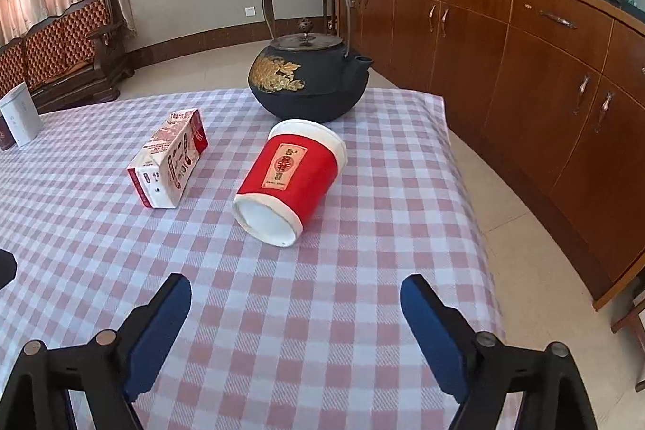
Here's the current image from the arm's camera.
[request] Compared with the black iron teapot, is the red paper cup closer to the camera or farther from it?
[reply] closer
[request] Does the red paper cup have a width below 35 mm?
[reply] no
[request] Using the red paper cup as the anchor, which vertical direction in the image is the black iron teapot? Answer up or down.
[reply] up
